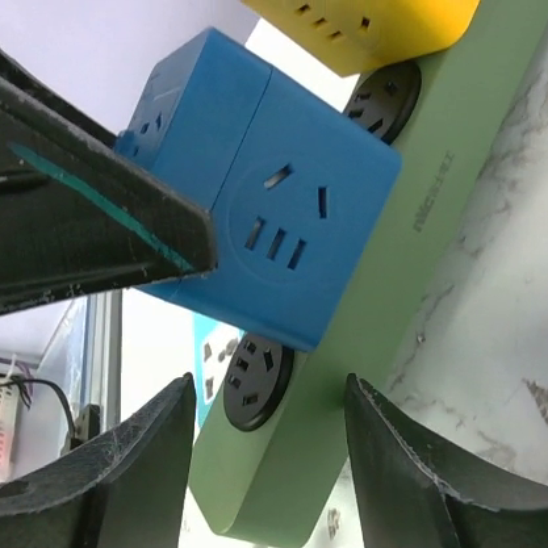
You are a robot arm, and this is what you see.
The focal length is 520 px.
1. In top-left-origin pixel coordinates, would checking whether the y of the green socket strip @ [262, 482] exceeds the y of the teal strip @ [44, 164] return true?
Yes.
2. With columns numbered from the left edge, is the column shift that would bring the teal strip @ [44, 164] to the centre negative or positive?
Positive.
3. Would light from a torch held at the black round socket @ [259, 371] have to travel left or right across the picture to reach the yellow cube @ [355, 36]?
Right.
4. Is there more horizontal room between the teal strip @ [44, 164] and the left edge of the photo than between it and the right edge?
No.
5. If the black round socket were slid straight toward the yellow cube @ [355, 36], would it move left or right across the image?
Right.
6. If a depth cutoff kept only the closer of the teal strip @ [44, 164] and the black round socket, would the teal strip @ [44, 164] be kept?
Yes.
